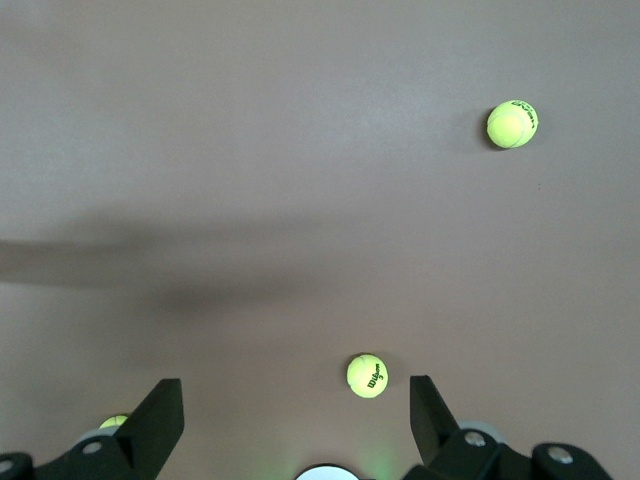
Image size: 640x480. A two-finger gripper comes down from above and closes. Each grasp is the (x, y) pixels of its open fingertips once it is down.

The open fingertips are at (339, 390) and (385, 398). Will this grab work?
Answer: No

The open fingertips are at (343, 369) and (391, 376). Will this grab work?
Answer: Yes

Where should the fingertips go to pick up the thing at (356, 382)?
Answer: [[342, 376], [392, 369]]

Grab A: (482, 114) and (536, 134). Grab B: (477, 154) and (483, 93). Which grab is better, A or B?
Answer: A

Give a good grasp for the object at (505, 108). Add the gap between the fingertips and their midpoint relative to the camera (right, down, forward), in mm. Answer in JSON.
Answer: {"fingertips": [[506, 95], [511, 154]], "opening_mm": 86, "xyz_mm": [276, -172, 568]}

